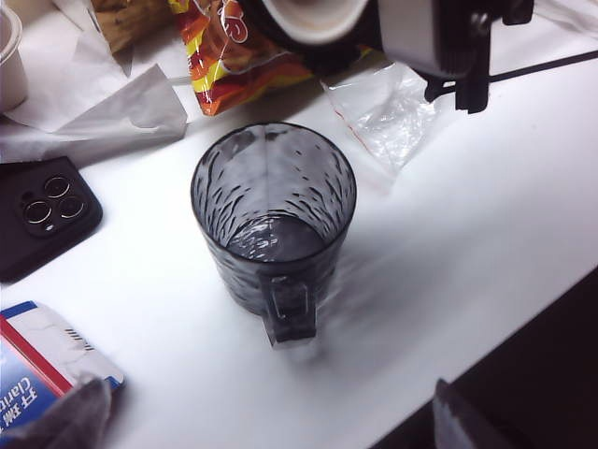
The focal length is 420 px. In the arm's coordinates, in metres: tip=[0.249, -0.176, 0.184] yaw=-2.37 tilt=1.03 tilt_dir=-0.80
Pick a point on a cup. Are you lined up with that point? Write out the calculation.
Cup: pixel (273, 210)
Going straight down, the gripper lands at: (285, 441)
Gap right in the image ≈ -0.014 m
Gap up in the image ≈ 0.133 m
Image right, in the arm's axes = (cos(yaw), sin(yaw)) = (cos(-2.37), sin(-2.37)) = (-0.717, -0.697)
Image up, in the arm's axes = (-sin(yaw), cos(yaw)) = (0.697, -0.717)
Move = gap right × image right + gap up × image up = -0.014 × (-0.717, -0.697) + 0.133 × (0.697, -0.717) = (0.103, -0.086) m
Target = tip + move = (0.249, -0.176) + (0.103, -0.086) = (0.352, -0.262) m
Distance to move = √(0.103² + (-0.086)²) = 0.134 m
Lined up (within 0.02 m)? 0.134 ≥ 0.02, so no
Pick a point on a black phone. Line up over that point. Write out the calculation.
Black phone: pixel (42, 215)
Going straight down, the gripper lands at: (285, 441)
Gap right in the image ≈ -0.162 m
Gap up in the image ≈ 0.124 m
Image right, in the arm's axes = (cos(yaw), sin(yaw)) = (cos(-2.37), sin(-2.37)) = (-0.717, -0.697)
Image up, in the arm's axes = (-sin(yaw), cos(yaw)) = (0.697, -0.717)
Move = gap right × image right + gap up × image up = -0.162 × (-0.717, -0.697) + 0.124 × (0.697, -0.717) = (0.203, 0.024) m
Target = tip + move = (0.249, -0.176) + (0.203, 0.024) = (0.452, -0.152) m
Distance to move = √(0.203² + 0.024²) = 0.204 m
Lined up before moving (within 0.02 m)? 0.204 ≥ 0.02, so no
